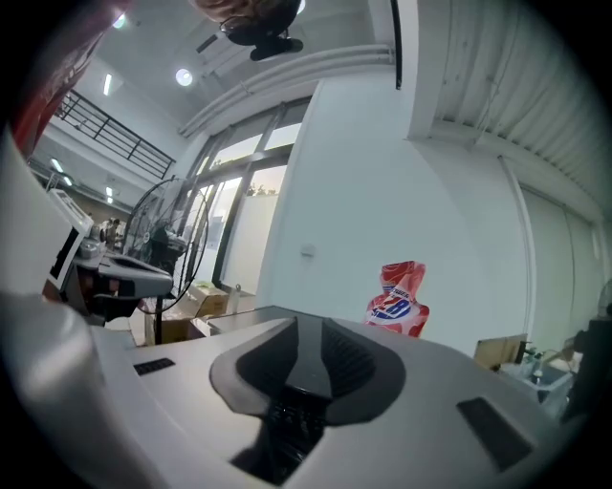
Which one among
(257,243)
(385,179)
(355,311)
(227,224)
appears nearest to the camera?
(355,311)

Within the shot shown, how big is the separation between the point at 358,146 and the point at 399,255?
1100mm

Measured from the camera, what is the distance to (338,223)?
3.551ft

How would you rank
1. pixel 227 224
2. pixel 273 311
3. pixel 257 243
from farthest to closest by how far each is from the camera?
1. pixel 227 224
2. pixel 257 243
3. pixel 273 311

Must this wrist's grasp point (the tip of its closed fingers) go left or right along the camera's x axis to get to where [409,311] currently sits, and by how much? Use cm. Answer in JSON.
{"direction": "right", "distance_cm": 21.4}

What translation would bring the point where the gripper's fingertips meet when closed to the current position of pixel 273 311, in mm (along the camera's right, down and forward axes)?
(-158, 256, 541)

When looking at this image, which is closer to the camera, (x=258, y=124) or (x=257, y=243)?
(x=257, y=243)

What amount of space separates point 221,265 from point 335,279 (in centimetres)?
165.7

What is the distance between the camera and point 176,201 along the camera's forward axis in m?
2.932

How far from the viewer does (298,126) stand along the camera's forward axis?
2106 mm

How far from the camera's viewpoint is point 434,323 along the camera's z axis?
0.710 metres

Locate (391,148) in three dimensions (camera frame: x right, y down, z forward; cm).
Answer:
(78.1, -93.1, 110.0)

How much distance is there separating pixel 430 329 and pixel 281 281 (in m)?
1.137

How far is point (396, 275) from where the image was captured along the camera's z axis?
0.320m

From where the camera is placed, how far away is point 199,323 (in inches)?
12.87

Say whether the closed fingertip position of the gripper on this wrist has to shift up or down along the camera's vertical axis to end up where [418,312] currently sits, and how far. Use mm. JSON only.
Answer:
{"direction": "down", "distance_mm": 77}

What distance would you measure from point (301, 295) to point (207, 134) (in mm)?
5594

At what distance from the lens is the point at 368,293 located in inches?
35.45

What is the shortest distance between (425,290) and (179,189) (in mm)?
5114

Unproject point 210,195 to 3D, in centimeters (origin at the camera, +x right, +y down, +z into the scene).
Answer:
(-191.9, -102.0, 244.3)

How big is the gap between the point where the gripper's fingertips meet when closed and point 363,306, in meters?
0.933

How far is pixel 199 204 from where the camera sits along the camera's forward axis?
2521mm

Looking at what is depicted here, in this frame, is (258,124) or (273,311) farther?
(258,124)

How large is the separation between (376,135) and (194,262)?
3.113m

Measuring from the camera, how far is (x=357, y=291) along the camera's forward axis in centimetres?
92.7

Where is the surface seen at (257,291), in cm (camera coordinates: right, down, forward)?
(-43.1, 37.9, 116.3)

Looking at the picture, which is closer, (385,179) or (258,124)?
(385,179)
